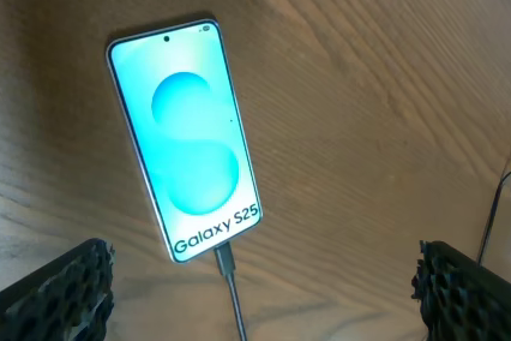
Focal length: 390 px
(1) What lateral offset do the fingertips have to make up to be aligned with the phone located at x=168, y=65? Answer in a sentence.
Solution: Seen from the wrist camera, the phone located at x=168, y=65 is offset from the fingertips by 0.055 m to the left.
(2) What depth would a depth sensor at the camera report for the phone located at x=168, y=65? Answer in a sentence.
Solution: The phone located at x=168, y=65 appears at a camera distance of 0.226 m.
